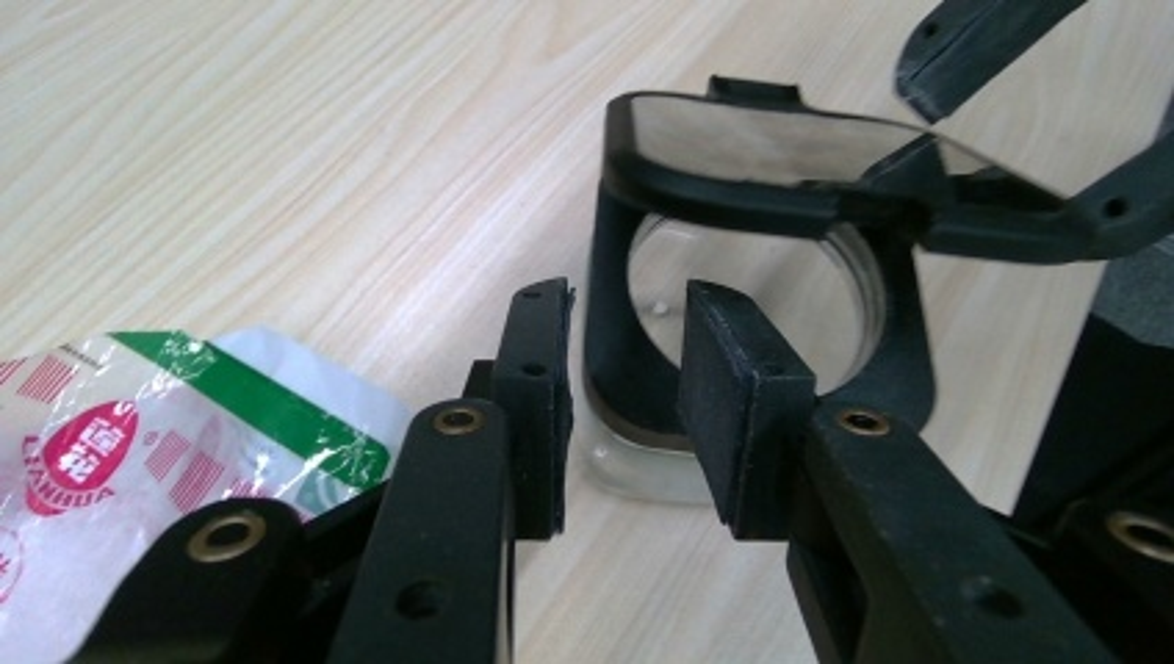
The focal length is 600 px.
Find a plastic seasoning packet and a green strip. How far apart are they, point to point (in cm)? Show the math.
Plastic seasoning packet: pixel (161, 421), depth ≈ 15.0 cm
Green strip: pixel (347, 455), depth ≈ 14.0 cm
Offset in the image plane ≈ 5.1 cm
Depth offset = 15.0 − 14.0 = 1.0 cm
Distance = √(offset in the image plane² + depth offset²) = √(5.1² + 1.0²) = 5.2 cm
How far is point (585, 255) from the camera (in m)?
0.228
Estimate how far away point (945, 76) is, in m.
0.121
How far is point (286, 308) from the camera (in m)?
0.212
